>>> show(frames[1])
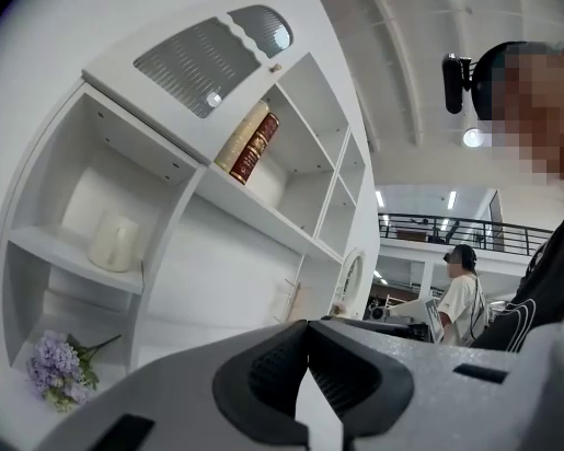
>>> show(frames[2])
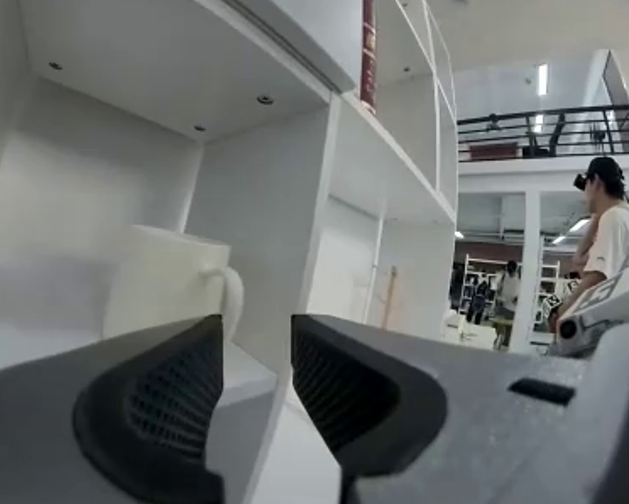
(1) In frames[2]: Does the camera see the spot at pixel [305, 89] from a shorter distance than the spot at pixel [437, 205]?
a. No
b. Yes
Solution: b.
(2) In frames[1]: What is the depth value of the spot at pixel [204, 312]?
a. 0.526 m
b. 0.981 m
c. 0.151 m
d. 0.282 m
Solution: a.
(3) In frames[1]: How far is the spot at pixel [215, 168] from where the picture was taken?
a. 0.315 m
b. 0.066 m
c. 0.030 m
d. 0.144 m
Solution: a.
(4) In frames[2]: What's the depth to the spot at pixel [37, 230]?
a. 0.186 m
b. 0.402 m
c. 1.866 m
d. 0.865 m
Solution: a.
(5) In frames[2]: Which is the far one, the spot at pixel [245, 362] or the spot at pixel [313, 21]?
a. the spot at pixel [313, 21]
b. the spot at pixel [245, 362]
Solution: b.
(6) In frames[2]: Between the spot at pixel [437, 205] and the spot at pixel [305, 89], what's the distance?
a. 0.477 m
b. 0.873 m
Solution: a.
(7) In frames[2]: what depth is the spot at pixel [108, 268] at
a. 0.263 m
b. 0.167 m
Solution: a.
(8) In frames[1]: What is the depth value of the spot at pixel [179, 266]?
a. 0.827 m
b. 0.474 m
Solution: b.
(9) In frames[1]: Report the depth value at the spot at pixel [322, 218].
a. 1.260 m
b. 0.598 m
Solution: b.
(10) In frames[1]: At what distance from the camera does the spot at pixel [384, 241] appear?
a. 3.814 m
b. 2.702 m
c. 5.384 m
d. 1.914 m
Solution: a.
